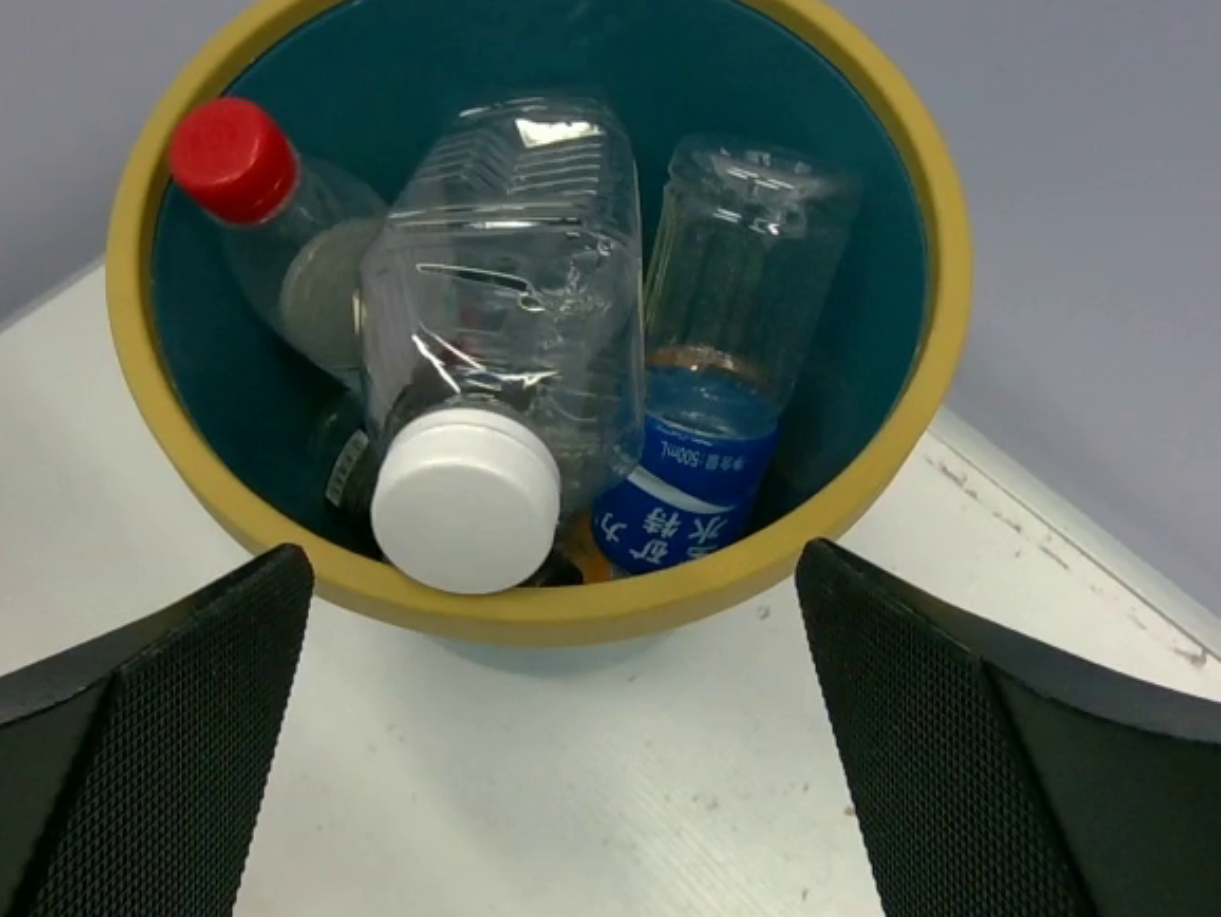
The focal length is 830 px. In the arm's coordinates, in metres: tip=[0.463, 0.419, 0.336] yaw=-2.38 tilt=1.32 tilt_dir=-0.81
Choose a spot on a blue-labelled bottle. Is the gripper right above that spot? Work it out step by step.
Blue-labelled bottle: pixel (753, 227)
Where the gripper would land: (554, 606)
Error right in the picture ≈ 0.063 m
Error up in the picture ≈ 0.129 m
Picture right, in the arm's axes = (cos(yaw), sin(yaw)) = (cos(-2.38), sin(-2.38)) = (-0.724, -0.690)
Picture up, in the arm's axes = (-sin(yaw), cos(yaw)) = (0.690, -0.724)
Move = error right × picture right + error up × picture up = 0.063 × (-0.724, -0.690) + 0.129 × (0.690, -0.724) = (0.043, -0.137) m
New position = tip + move = (0.463, 0.419) + (0.043, -0.137) = (0.506, 0.282) m
Length of the move = √(0.043² + (-0.137)²) = 0.144 m
Lined up (within 0.02 m)? 0.144 ≥ 0.02, so no
